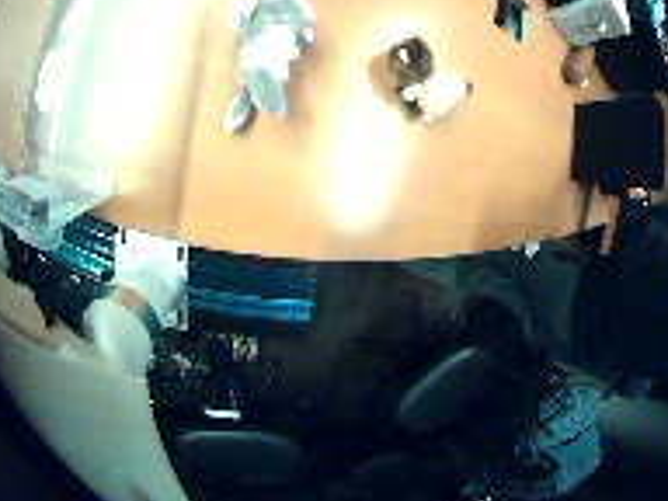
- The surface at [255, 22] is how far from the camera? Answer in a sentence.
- The camera sees the surface at [255, 22] at a depth of 0.249 metres.
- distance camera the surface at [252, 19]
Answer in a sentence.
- The image puts the surface at [252, 19] at a depth of 0.248 metres.
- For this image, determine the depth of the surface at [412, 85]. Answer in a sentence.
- The surface at [412, 85] appears at a camera distance of 0.334 metres.
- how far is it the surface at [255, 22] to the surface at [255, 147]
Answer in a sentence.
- The distance separating the surface at [255, 22] and the surface at [255, 147] is roughly 0.181 metres.
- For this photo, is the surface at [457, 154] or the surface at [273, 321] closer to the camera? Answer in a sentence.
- The nearer to the camera, of the surface at [457, 154] and the surface at [273, 321], is the surface at [457, 154].
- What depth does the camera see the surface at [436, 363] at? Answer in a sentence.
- The depth of the surface at [436, 363] is 1.078 metres.
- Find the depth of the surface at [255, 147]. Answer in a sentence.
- The depth at the surface at [255, 147] is 0.378 metres.
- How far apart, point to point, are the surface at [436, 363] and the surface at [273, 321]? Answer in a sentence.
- In the real scene, the surface at [436, 363] and the surface at [273, 321] are separated by 0.810 metres, point to point.
